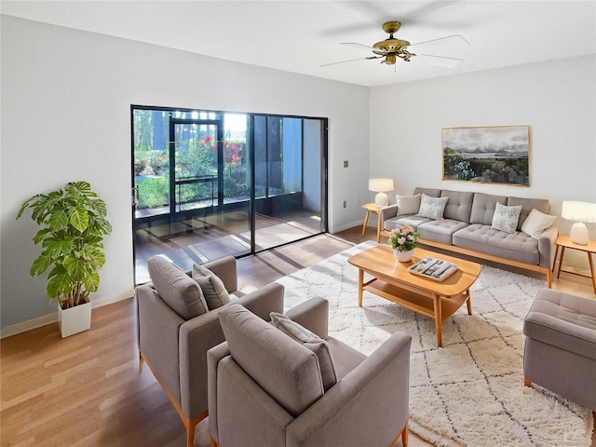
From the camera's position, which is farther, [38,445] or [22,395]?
[22,395]

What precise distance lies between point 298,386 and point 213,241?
3863mm

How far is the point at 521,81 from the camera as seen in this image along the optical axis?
193 inches

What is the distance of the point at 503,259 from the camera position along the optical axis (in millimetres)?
4379

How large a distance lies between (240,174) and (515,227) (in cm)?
385

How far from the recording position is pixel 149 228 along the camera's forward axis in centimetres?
432

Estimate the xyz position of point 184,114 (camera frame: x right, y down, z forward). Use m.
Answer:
(-1.39, -1.35, 4.30)

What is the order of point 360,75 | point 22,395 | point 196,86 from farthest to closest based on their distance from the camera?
point 360,75 > point 196,86 > point 22,395

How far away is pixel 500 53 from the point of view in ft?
14.0

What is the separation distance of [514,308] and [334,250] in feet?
8.53

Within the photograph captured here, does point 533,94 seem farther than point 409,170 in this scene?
No

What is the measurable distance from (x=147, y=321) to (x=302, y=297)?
6.02ft

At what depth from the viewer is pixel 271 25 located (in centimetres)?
320

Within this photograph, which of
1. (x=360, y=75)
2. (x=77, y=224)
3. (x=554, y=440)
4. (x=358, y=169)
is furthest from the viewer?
(x=358, y=169)

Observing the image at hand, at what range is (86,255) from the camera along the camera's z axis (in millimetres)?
3113

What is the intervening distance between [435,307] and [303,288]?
160cm

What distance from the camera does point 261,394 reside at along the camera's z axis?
4.87 ft

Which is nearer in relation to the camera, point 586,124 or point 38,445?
point 38,445

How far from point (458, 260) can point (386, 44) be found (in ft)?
7.29

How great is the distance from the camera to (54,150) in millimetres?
3285

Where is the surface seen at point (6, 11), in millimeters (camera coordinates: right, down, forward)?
(-2377, -1731, 2854)

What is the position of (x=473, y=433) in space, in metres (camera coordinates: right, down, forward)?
(1.03, 1.23, 2.04)

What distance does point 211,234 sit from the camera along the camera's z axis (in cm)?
498
